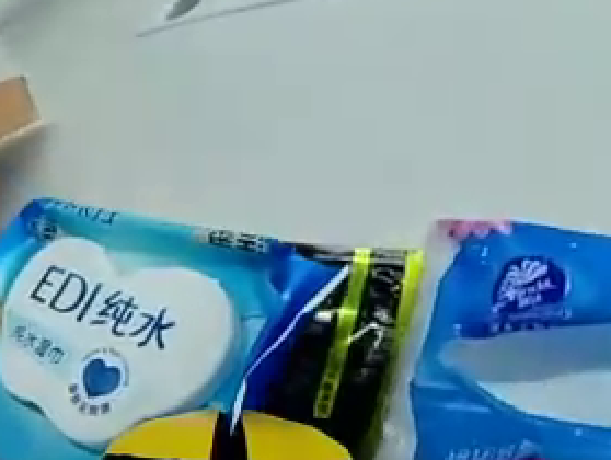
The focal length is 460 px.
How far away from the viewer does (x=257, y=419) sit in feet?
0.34

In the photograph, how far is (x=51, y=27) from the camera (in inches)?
20.14

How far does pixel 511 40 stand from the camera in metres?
0.23

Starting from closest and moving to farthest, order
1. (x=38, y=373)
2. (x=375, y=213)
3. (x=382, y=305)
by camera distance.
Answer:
1. (x=38, y=373)
2. (x=382, y=305)
3. (x=375, y=213)

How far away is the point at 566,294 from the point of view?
4.03 inches

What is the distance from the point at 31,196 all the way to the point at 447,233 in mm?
290

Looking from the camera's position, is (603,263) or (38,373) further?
(38,373)

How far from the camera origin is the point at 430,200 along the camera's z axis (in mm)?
198

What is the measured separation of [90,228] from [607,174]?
0.740ft

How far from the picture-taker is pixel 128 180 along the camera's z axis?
0.27 m

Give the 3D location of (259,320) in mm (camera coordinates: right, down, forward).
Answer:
(-13, 27, 135)

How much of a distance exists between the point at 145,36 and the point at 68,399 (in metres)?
0.35

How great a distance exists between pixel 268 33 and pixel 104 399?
0.883 feet

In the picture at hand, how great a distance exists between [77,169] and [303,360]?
0.719 ft

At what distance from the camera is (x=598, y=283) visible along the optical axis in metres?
0.10

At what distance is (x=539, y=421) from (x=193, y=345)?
10.0cm

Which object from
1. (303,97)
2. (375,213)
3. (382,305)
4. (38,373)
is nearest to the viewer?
(38,373)

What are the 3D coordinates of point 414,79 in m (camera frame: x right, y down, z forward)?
(0.062, -0.080, 0.241)

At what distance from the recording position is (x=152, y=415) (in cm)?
12.7

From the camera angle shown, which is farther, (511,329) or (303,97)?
(303,97)

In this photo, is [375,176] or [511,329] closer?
[511,329]

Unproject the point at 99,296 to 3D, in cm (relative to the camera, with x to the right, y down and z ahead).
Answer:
(-7.4, 2.6, 15.6)

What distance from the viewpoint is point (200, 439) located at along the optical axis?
9.2 cm
